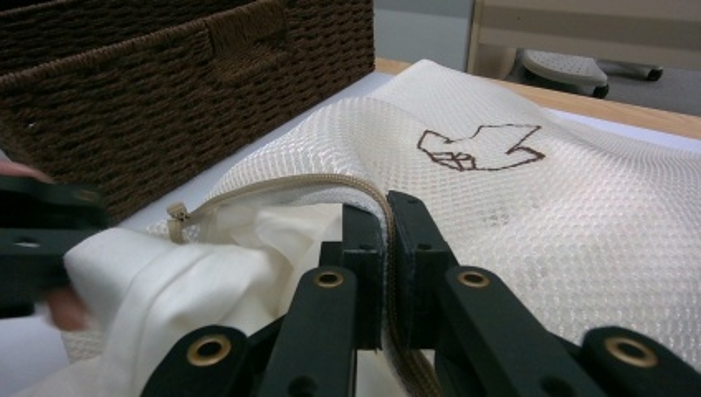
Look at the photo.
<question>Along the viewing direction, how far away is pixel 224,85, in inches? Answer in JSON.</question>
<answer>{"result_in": 12.2}</answer>
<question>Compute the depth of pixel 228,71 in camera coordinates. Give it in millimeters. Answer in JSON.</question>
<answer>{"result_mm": 310}</answer>
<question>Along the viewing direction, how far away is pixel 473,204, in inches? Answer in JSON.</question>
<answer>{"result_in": 7.5}</answer>
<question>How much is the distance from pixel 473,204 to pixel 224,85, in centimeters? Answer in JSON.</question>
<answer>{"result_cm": 23.4}</answer>
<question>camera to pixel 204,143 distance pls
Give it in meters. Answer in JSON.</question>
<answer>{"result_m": 0.316}</answer>
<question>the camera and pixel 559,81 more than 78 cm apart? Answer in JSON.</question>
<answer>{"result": true}</answer>
